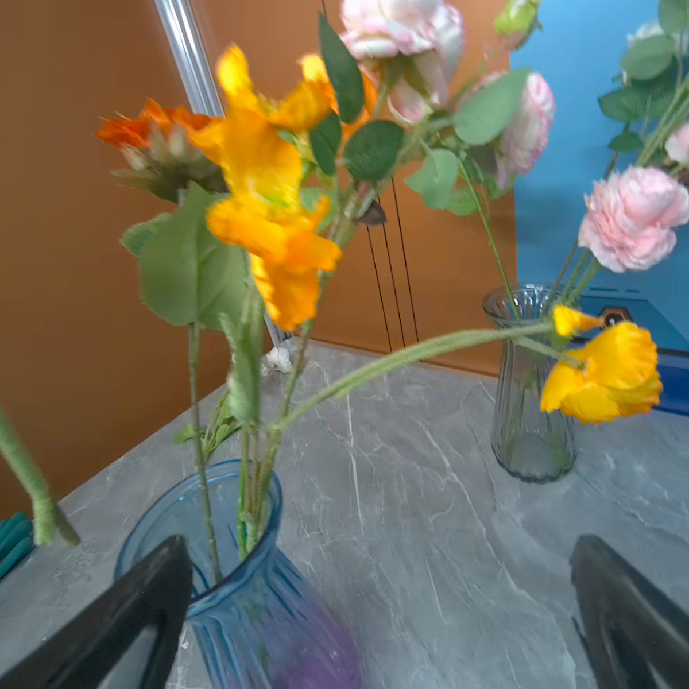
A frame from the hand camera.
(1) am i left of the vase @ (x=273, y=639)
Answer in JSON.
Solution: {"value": false}
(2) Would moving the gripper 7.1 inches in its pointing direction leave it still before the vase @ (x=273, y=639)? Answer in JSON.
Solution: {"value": false}
